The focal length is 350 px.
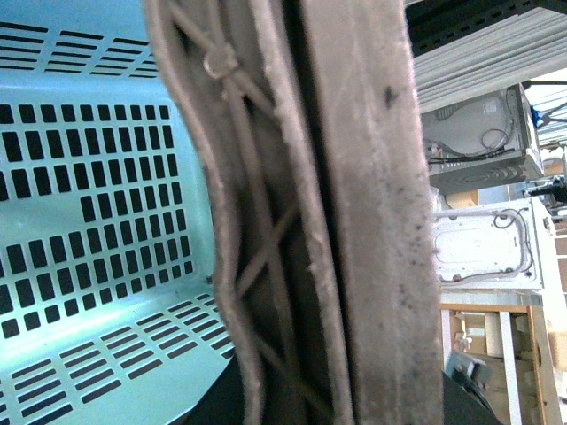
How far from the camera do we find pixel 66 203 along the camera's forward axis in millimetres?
273

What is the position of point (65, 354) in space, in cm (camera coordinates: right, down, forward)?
(-16.9, 10.7, 27.2)

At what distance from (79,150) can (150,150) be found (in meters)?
0.058

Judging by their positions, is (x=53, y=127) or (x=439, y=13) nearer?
(x=53, y=127)

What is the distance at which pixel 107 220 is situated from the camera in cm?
29.7

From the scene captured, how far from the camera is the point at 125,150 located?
300 millimetres

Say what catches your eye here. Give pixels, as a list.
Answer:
- handles (354, 177)

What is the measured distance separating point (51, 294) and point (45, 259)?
0.028 m

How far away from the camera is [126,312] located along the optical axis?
0.312 meters

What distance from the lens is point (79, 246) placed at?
284 mm

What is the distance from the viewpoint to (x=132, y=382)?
0.241m

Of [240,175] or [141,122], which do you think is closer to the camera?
[240,175]

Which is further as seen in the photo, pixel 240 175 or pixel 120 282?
pixel 120 282

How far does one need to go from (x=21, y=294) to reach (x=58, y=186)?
0.085 metres

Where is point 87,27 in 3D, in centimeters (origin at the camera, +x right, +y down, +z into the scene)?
(-10.8, -10.4, 19.4)

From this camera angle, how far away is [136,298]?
31.9 centimetres

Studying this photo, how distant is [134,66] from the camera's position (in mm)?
260

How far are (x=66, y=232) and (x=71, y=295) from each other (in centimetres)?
5.2
